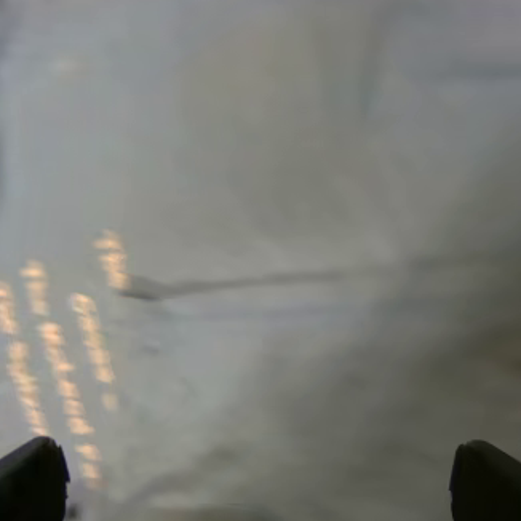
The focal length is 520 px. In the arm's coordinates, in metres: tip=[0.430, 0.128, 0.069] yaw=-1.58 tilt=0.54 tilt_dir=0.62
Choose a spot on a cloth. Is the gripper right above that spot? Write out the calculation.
Cloth: at (259, 238)
Where the gripper would land: (338, 385)
Gap right in the image ≈ -0.028 m
Gap up in the image ≈ 0.049 m
Image right, in the arm's axes = (cos(yaw), sin(yaw)) = (cos(-1.58), sin(-1.58)) = (-0.009, -1.000)
Image up, in the arm's axes = (-sin(yaw), cos(yaw)) = (1.000, -0.009)
Move = gap right × image right + gap up × image up = -0.028 × (-0.009, -1.000) + 0.049 × (1.000, -0.009) = (0.049, 0.028) m
Goal = tip + move = (0.430, 0.128) + (0.049, 0.028) = (0.479, 0.156) m
Distance to move = √(0.049² + 0.028²) = 0.056 m
Lined up (within 0.02 m)? 0.056 ≥ 0.02, so no
